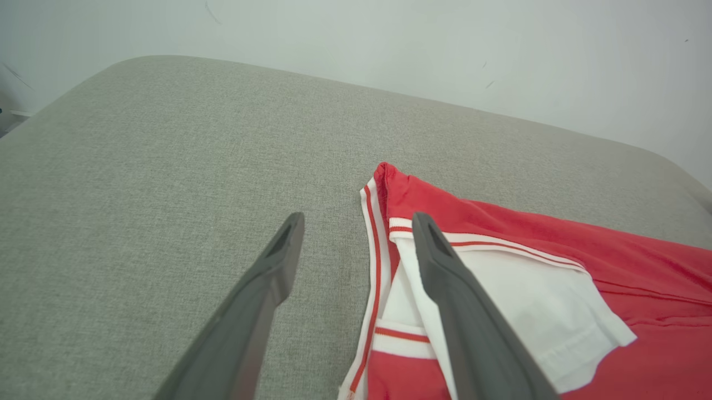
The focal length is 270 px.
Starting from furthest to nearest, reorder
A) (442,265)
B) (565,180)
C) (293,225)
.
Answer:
1. (565,180)
2. (293,225)
3. (442,265)

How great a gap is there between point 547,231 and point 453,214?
8.9cm

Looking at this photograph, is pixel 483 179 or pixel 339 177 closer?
pixel 339 177

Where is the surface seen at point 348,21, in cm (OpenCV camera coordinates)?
(-1.1, -31.7, 49.3)

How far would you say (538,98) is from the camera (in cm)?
60.3

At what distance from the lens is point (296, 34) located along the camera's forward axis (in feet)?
1.66

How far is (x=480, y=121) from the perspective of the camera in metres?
0.39

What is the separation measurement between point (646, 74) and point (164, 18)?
3.293 ft

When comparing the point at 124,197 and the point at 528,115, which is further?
the point at 528,115

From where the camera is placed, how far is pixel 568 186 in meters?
0.30

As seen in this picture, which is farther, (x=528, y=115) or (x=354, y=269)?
(x=528, y=115)

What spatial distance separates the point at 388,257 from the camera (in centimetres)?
19.1

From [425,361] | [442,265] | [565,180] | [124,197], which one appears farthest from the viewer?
[565,180]

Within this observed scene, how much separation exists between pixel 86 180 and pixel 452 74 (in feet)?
1.97

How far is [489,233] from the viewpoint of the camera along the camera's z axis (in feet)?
0.68

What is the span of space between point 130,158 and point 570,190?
0.43 meters

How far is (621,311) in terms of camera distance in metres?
0.19

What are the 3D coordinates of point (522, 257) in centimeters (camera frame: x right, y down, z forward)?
(12.0, 4.6, 19.1)

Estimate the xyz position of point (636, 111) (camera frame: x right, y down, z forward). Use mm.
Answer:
(683, -199, 620)

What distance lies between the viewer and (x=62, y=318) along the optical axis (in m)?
0.14

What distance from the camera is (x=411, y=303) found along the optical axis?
0.533 ft

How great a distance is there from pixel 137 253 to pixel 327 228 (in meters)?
0.12

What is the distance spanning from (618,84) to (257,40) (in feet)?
2.57
